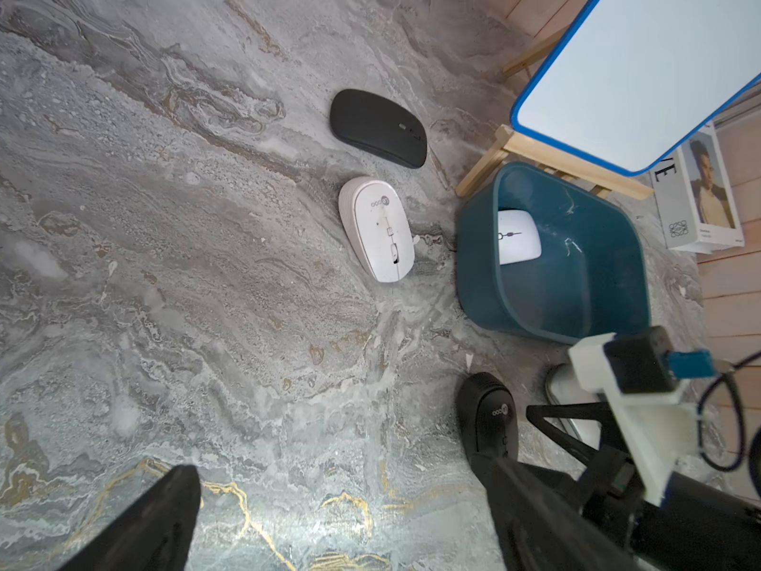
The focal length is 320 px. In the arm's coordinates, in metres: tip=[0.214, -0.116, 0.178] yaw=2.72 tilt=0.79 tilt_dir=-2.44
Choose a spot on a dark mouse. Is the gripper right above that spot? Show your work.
Dark mouse: at (369, 122)
Where the gripper would land: (258, 408)
Gap right in the image ≈ 0.090 m
Gap up in the image ≈ 0.249 m
Image right, in the arm's axes = (cos(yaw), sin(yaw)) = (cos(2.72), sin(2.72)) = (-0.912, 0.409)
Image up, in the arm's axes = (-sin(yaw), cos(yaw)) = (-0.409, -0.912)
Move = gap right × image right + gap up × image up = 0.090 × (-0.912, 0.409) + 0.249 × (-0.409, -0.912) = (-0.184, -0.190) m
Target = tip + move = (0.214, -0.116) + (-0.184, -0.190) = (0.030, -0.306) m
Distance to move = √((-0.184)² + (-0.190)²) = 0.264 m
Lined up (within 0.02 m)? 0.264 ≥ 0.02, so no
